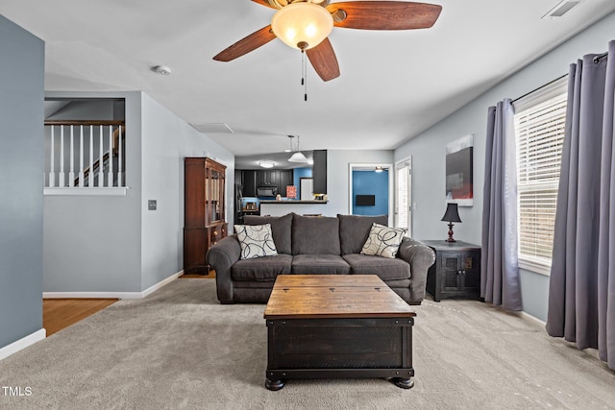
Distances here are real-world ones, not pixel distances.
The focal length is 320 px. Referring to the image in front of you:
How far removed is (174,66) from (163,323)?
8.02ft

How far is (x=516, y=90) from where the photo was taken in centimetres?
326

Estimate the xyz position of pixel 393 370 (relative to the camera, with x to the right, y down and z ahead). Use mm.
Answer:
(509, 979, 1909)

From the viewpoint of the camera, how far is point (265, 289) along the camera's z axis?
3516 millimetres

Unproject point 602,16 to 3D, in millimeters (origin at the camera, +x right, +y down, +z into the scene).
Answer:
(2098, -1337, 2289)

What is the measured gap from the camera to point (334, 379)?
1.97m

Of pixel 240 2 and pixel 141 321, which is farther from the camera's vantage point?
pixel 141 321

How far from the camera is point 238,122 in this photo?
5.30 m

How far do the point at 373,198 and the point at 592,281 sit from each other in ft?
23.6

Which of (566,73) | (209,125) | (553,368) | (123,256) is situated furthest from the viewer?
(209,125)

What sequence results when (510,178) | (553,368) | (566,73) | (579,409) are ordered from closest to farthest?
(579,409)
(553,368)
(566,73)
(510,178)

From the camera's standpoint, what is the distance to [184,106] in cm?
440

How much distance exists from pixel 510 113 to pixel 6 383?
4586 mm

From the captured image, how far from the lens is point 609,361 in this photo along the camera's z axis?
204 centimetres

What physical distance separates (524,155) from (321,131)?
11.3ft

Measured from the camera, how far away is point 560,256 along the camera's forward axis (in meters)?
2.49

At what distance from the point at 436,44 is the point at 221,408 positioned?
3027 millimetres

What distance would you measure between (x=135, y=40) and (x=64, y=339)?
2507 millimetres

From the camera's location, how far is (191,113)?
4770 millimetres

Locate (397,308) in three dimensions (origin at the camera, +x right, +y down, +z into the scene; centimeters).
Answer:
(55, 63, 196)

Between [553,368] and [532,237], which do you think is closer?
[553,368]

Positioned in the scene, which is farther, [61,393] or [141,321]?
[141,321]

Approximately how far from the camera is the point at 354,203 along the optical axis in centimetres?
948
